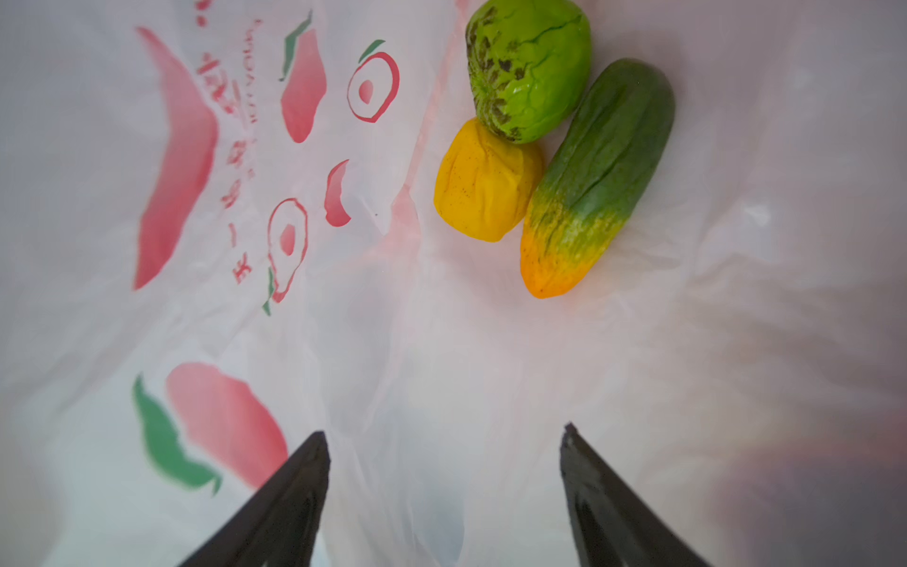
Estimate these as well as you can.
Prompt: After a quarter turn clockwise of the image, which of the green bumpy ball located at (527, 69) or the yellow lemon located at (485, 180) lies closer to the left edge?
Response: The yellow lemon.

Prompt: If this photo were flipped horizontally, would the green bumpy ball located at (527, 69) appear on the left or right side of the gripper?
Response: Left.

